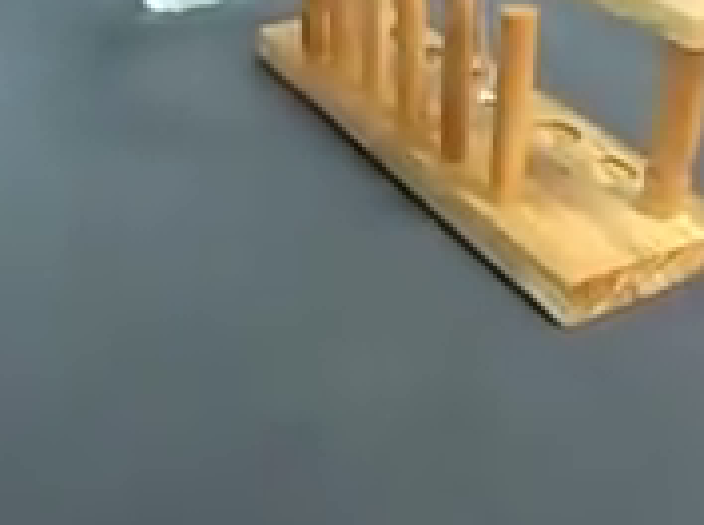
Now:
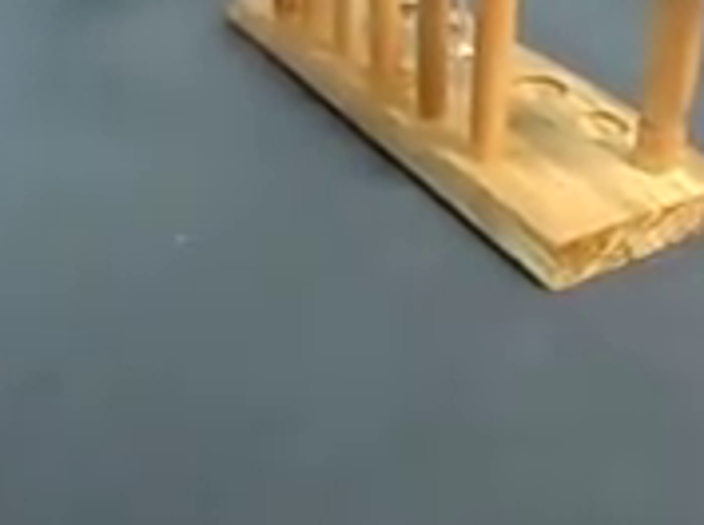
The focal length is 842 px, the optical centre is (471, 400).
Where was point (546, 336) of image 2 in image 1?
[558, 368]
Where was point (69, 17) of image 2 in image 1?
[98, 45]
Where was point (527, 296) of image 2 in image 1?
[540, 331]
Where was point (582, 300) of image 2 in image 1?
[592, 335]
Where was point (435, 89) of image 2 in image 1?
[458, 134]
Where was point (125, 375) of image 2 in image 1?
[164, 396]
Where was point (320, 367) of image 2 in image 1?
[347, 393]
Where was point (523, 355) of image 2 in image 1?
[535, 386]
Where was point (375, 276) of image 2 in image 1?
[399, 309]
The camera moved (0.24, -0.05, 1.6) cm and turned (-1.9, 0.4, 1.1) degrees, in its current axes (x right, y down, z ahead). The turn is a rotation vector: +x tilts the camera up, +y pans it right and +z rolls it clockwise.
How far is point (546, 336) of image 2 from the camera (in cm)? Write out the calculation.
Match in image 1: (558, 368)
Lens distortion: small
With the camera's turn undone = (558, 368) rotated by (1.9, -0.4, -1.1) degrees = (551, 338)
Disparity in x = 551 − 546 = 5 px, too small to triangulate
Estimated depth ≈ 19.8 cm
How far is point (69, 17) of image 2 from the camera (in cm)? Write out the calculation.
Match in image 1: (98, 45)
Lens distortion: too large to triangulate
Estimated depth ≈ 36.8 cm
